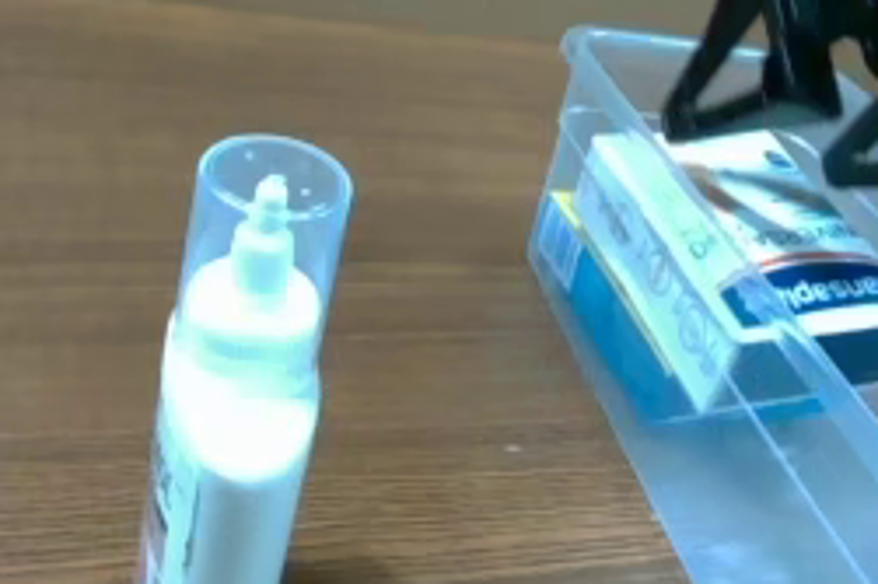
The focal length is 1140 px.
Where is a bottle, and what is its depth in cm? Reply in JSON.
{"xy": [239, 393], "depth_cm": 21.4}
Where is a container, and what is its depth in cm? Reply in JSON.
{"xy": [851, 512], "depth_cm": 27.1}
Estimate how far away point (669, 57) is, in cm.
45.2
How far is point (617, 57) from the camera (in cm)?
44.1
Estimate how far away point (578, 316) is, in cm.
42.6
